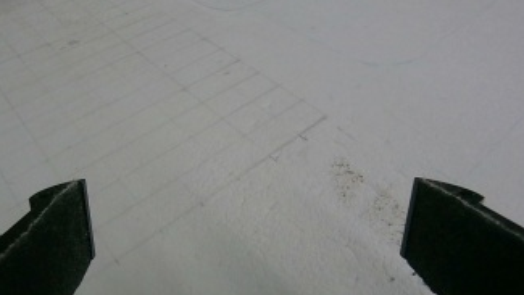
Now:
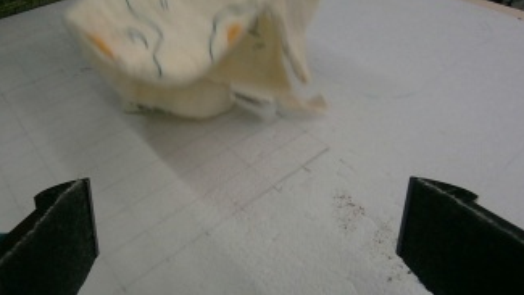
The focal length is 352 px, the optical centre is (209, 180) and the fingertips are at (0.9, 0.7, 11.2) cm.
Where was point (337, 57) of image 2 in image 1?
[334, 25]
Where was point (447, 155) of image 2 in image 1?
[448, 121]
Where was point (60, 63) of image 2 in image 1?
[46, 37]
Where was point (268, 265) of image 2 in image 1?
[265, 234]
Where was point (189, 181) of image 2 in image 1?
[182, 152]
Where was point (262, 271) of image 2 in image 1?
[258, 240]
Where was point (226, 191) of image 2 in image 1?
[221, 161]
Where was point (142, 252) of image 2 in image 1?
[135, 224]
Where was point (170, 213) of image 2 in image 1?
[162, 184]
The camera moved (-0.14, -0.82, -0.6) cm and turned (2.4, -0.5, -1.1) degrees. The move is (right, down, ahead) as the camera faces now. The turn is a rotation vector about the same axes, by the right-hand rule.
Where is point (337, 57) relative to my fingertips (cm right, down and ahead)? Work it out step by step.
Same point in image 1: (334, 25)
Lens distortion: small
With the camera's turn undone = (334, 25) rotated by (-2.4, 0.5, 1.1) degrees = (338, 44)
Parallax in y = 44 − 57 = -13 px
Pixels from centre = 44 − 180 = -136 px
Depth = (focal length × move down − pixels from centre × move ahead) / parallax = (352 × (-0.82) − (-136) × (-0.6)) / (-13) = (-288.64 − 81.6) / (-13) = -370.24 / (-13) = 28.5 cm
Right of the camera = (x − centre x) × depth / focal length = (337 − 209) × 28.5 / 352 = 10.4 cm
Down from the camera = (y − centre y) × depth / focal length = (57 − 180) × 28.5 / 352 = -10.0 cm
From the fingertips = (right, down, depth) − fingertips = (10.4, -10.0, 28.5) − (0.9, 0.7, 11.2) = (9.5, -10.7, 17.3) cm
Would closing now pinch that exact spot? no
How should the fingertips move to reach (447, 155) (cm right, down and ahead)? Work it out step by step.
Same point in image 1: (448, 121)
Lens distortion: small
With the camera's turn undone = (448, 121) rotated by (-2.4, 0.5, 1.1) degrees = (452, 140)
Parallax in y = 140 − 155 = -15 px
Pixels from centre = 140 − 180 = -40 px
Depth = (focal length × move down − pixels from centre × move ahead) / parallax = (352 × (-0.82) − (-40) × (-0.6)) / (-15) = (-288.64 − 24) / (-15) = -312.64 / (-15) = 20.8 cm
Right of the camera ≈ 14.2 cm
Down from the camera ≈ -1.5 cm
From the fingertips = (right, down, depth) − fingertips = (14.2, -1.5, 20.8) − (0.9, 0.7, 11.2) = (13.3, -2.2, 9.6) cm
Would closing now pinch that exact spot? no
